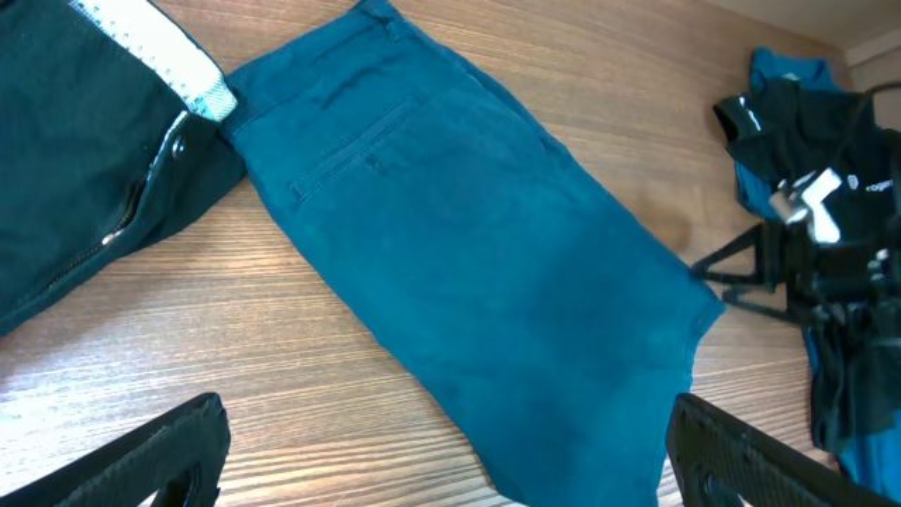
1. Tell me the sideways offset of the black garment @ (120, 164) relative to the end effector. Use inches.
Left: 7 inches.
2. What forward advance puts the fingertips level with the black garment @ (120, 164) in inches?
6 inches.
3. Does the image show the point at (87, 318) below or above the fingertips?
Above.
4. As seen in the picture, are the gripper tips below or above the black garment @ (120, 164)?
Below.
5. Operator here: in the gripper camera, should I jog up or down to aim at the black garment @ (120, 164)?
Up.
